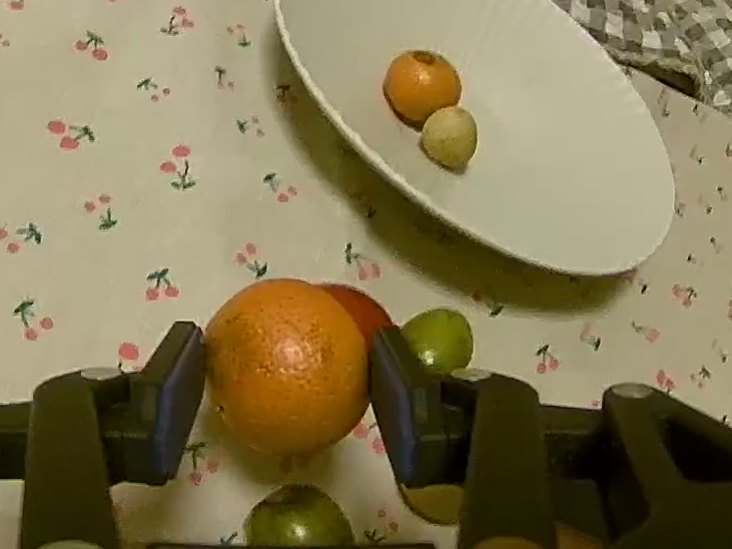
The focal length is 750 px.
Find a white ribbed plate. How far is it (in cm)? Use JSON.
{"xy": [547, 191], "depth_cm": 33.2}
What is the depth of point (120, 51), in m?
0.293
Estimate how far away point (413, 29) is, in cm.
36.9
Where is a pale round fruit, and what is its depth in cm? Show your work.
Pixel: (449, 136)
Edge pixels: (436, 164), (464, 108)
Size in pixels = √((464 - 436)² + (164 - 108)²) = 63 px
Real size ≈ 2.6 cm
Distance from the camera = focal length × real size / size in pixels = 750 × 2.6 / 63 = 31.0 cm
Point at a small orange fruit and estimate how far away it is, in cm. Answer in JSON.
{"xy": [420, 86], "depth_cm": 32.0}
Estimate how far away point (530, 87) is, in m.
0.376
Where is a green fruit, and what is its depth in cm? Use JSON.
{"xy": [297, 513], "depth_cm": 17.7}
